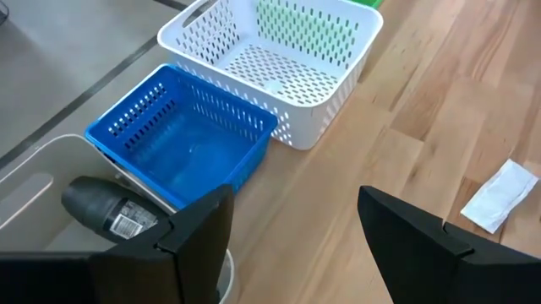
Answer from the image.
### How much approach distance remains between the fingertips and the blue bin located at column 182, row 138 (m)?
0.201 metres

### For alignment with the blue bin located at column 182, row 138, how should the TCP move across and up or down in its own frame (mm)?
left by 113 millimetres, down by 34 millimetres

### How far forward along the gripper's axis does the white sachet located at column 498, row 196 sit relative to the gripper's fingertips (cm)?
12.4 centimetres

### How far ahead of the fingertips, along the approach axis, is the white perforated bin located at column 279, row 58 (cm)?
28.9 centimetres

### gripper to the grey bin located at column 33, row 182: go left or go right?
left

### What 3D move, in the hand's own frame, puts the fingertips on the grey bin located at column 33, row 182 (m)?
left by 0.211 metres, down by 0.045 metres, forward by 0.108 metres

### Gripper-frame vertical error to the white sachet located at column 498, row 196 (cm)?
down by 6.6 centimetres

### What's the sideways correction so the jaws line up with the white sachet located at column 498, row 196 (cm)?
right by 19.7 centimetres

